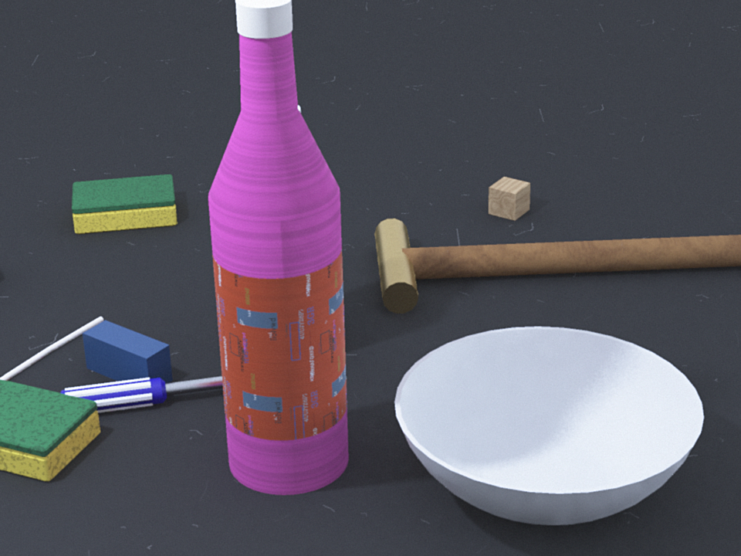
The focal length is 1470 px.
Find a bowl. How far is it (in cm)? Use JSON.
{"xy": [548, 422], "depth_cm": 95.2}
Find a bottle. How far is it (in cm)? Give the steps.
Pixel: (278, 276)
Opposite edges: (212, 249), (341, 244)
Size in pixels = √((341 - 212)² + (249 - 244)²) = 129 px
True size ≈ 7.4 cm
Distance = focal length · true size / size in pixels = 1470 · 7.4 / 129 = 84.3 cm
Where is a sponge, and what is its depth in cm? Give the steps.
Pixel: (123, 204)
Opposite edges: (72, 208), (175, 199)
Size in pixels = √((175 - 72)² + (208 - 199)²) = 103 px
True size ≈ 8.5 cm
Distance = focal length · true size / size in pixels = 1470 · 8.5 / 103 = 121.3 cm
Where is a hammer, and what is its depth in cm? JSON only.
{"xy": [535, 259], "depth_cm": 113.4}
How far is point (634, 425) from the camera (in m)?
0.926
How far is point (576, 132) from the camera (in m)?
1.409
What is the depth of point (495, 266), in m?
1.134
